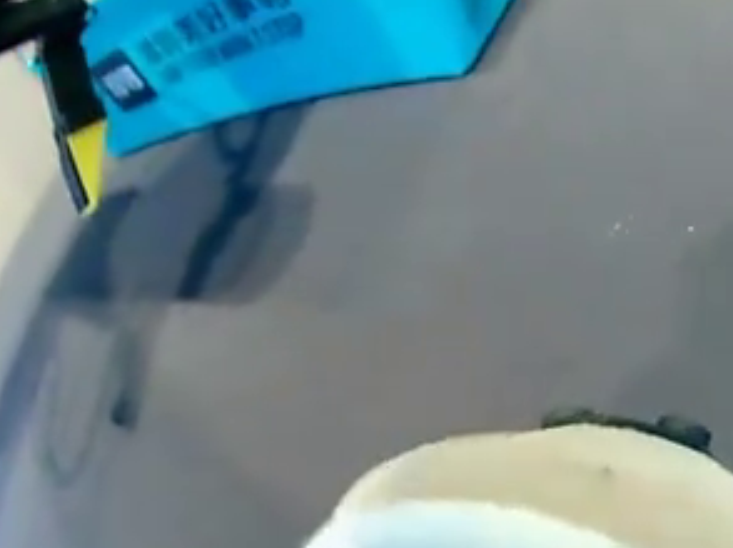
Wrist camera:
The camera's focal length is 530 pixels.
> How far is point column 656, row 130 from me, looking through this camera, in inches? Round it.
Around 7 inches.
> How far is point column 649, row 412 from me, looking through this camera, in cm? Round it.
Around 13 centimeters.
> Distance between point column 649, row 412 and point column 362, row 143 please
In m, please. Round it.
Around 0.19 meters.
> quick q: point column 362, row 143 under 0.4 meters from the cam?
Yes.
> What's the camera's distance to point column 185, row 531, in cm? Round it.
Around 19 centimeters.
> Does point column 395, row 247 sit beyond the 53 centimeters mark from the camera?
No.
